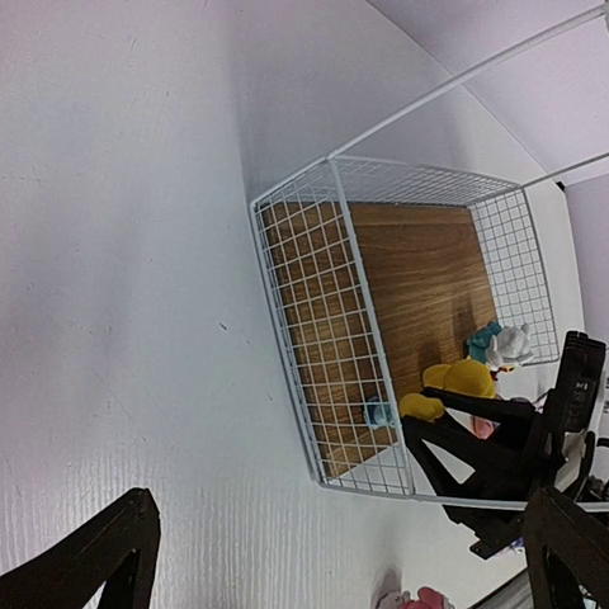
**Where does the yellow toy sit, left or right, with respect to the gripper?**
Right, that's it.

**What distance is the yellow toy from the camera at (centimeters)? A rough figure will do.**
33 cm from the camera.

